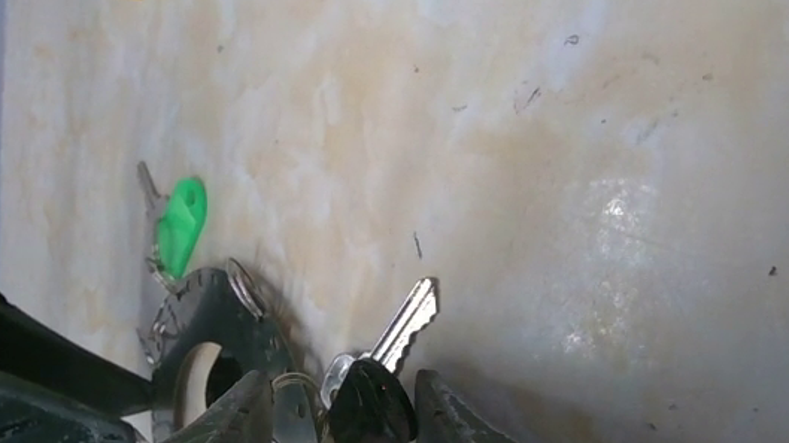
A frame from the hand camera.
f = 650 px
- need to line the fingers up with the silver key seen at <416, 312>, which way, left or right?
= right
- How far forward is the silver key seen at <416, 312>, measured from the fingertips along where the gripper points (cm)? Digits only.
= 1.6
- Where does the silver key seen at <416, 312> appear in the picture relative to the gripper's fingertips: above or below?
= above
